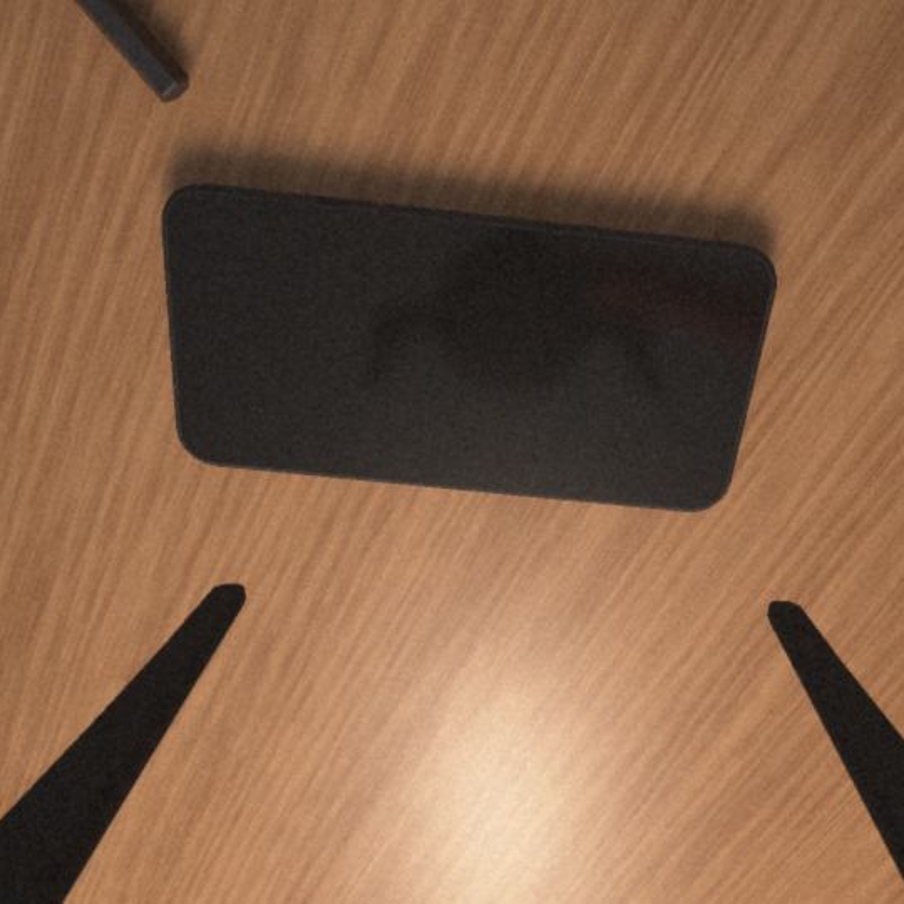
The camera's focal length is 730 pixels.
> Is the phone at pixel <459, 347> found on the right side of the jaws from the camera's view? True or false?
false
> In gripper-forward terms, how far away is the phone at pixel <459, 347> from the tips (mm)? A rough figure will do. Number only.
68
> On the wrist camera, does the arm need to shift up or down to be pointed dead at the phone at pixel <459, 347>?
up
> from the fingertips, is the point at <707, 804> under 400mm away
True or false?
true
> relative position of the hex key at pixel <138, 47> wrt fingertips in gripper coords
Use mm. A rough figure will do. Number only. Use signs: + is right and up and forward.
-83, 100, 69
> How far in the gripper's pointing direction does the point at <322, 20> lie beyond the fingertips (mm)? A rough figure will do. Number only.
77
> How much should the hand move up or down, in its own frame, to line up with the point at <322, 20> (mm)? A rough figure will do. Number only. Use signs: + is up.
106
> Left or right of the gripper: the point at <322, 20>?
left
